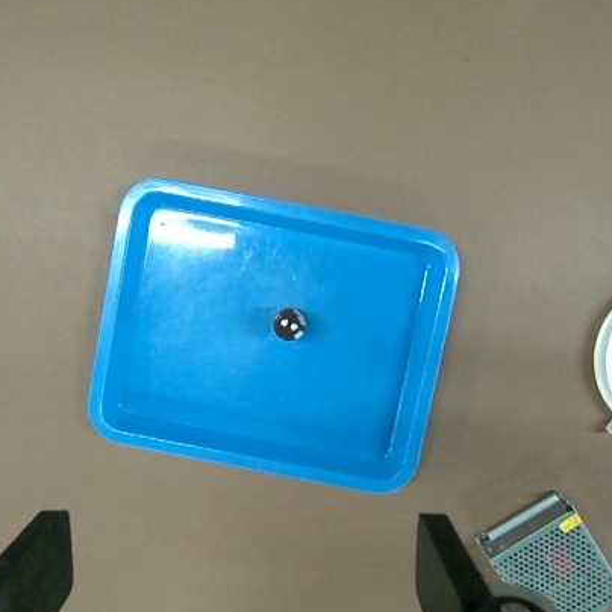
> How broad is the blue tray? Use a full sentence.
The blue tray is roughly 0.339 m across.
> Give the depth of the capacitor relative to the camera. Use a full sentence.
The capacitor appears at a camera distance of 0.548 m.
